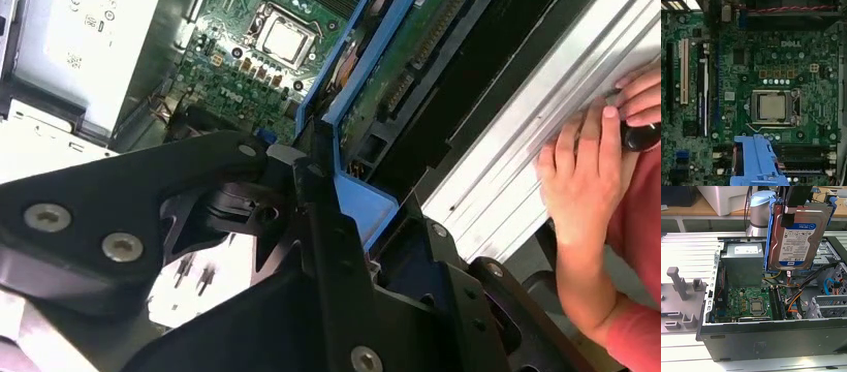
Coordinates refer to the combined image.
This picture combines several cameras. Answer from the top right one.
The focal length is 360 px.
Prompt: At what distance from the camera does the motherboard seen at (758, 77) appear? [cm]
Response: The camera is 47.7 centimeters from the motherboard seen at (758, 77).

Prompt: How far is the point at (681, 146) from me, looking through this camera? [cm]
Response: Roughly 47.7 centimeters.

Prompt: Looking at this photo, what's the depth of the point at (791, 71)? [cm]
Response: Depth: 47.1 centimeters.

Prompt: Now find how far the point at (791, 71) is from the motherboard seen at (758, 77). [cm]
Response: Somewhere around 4.4 centimeters.

